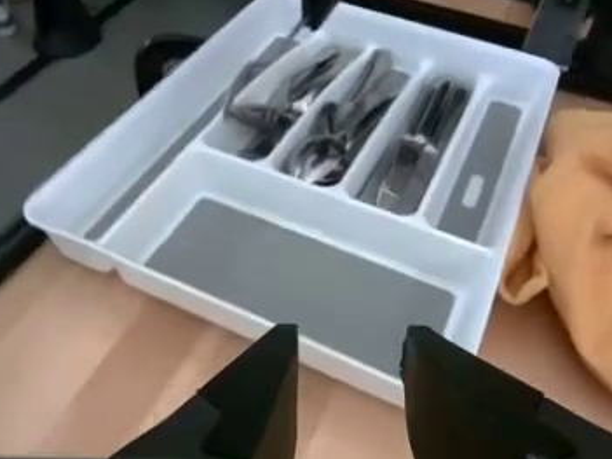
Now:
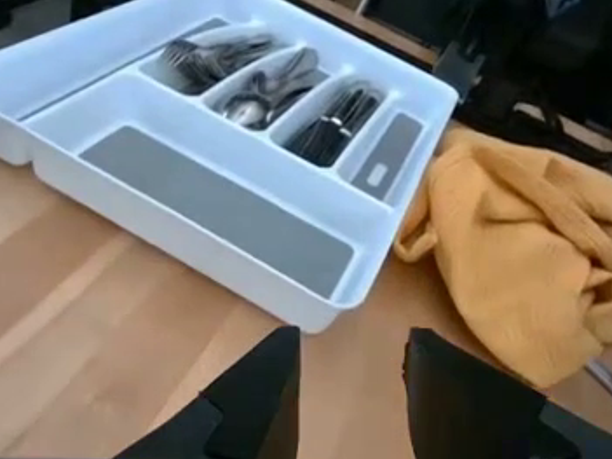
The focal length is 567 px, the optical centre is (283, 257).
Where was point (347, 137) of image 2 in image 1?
[435, 155]
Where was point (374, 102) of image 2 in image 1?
[462, 95]
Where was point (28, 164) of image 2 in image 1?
[114, 271]
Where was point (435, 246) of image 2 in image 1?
[546, 287]
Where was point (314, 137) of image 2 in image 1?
[397, 163]
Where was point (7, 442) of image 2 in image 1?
out of view
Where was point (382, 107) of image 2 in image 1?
[472, 101]
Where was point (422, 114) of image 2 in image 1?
[520, 96]
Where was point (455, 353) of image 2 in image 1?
on the gripper
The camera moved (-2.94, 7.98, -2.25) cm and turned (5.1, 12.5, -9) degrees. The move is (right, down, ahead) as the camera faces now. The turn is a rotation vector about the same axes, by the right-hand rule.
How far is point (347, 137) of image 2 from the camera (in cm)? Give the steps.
Match in image 1: (435, 155)
Lens distortion: small
With the camera's turn undone = (435, 155) rotated by (-5.1, -12.5, 9) degrees = (317, 223)
Disparity in y = 223 - 137 = 86 px
Pixels from centre = 223 - 257 = -34 px
Depth = (focal length * move down - pixels from centre * move ahead) / disparity = (567 * 7.98 - (-34) * (-2.25)) / 86 = (4524.66 - 76.5) / 86 = 4448.16 / 86 = 51.7 cm
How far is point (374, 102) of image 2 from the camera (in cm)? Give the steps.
Match in image 1: (462, 95)
Lens distortion: small
With the camera's turn undone = (462, 95) rotated by (-5.1, -12.5, 9) degrees = (349, 173)
Disparity in y = 173 - 102 = 71 px
Pixels from centre = 173 - 257 = -84 px
Depth = (focal length * move down - pixels from centre * move ahead) / disparity = (567 * 7.98 - (-84) * (-2.25)) / 71 = (4524.66 - 189) / 71 = 4335.66 / 71 = 61.1 cm
